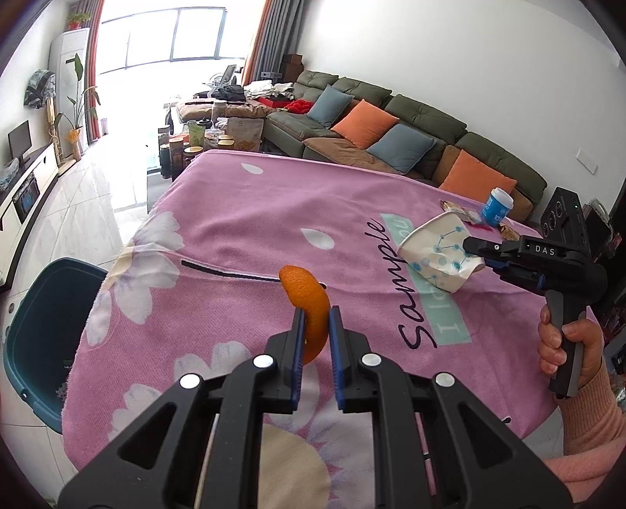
What distance is the pink worktop near (243, 219) from the camera at?
1. 0.454 m 2. 0.214 m
2.
What distance is the curled orange peel near (308, 309) from the camera at?
1. 0.065 m 2. 0.119 m
2.
What distance is the spot at (494, 331) from the camera at?
1. 0.193 m 2. 0.301 m
1.
What distance is the spot at (195, 355) from the camera at?
1. 0.052 m 2. 0.078 m 3. 0.035 m 4. 0.118 m
4.
What distance is the spot at (233, 129) from the camera at?
1. 1.593 m 2. 0.483 m 3. 0.877 m 4. 0.266 m
3.
